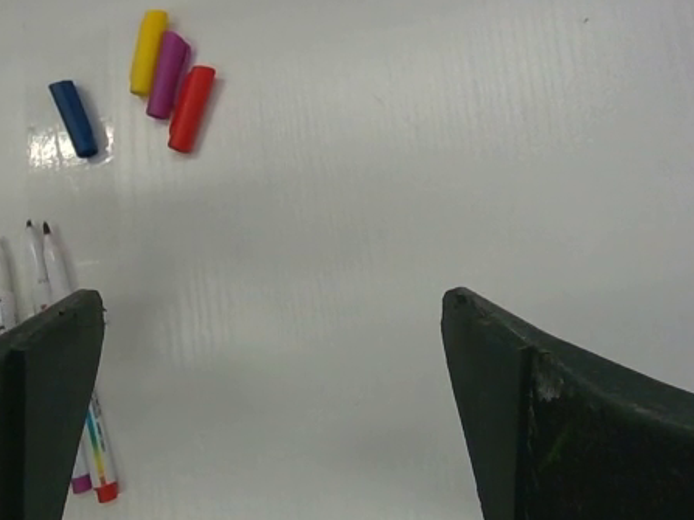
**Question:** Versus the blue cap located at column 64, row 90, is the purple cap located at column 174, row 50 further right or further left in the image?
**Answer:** Right.

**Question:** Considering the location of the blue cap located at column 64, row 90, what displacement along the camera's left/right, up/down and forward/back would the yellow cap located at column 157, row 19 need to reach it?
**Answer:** Left by 5 cm, then down by 3 cm, then forward by 0 cm.

